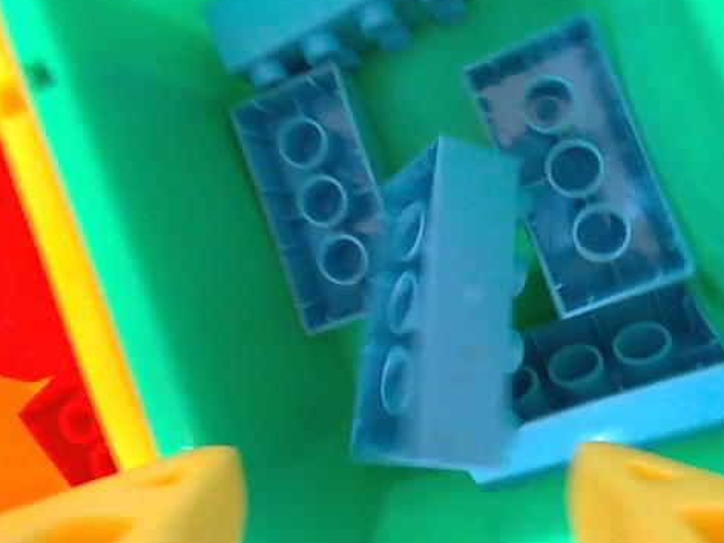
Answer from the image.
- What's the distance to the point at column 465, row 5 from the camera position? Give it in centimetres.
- The camera is 15.4 centimetres from the point at column 465, row 5.
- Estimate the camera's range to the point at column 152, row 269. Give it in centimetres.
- Estimated at 11.5 centimetres.
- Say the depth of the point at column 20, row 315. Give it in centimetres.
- The depth is 18.2 centimetres.
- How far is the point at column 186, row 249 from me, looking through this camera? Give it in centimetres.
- About 12.7 centimetres.
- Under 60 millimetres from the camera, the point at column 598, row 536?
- No
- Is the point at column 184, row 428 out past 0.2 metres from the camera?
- No
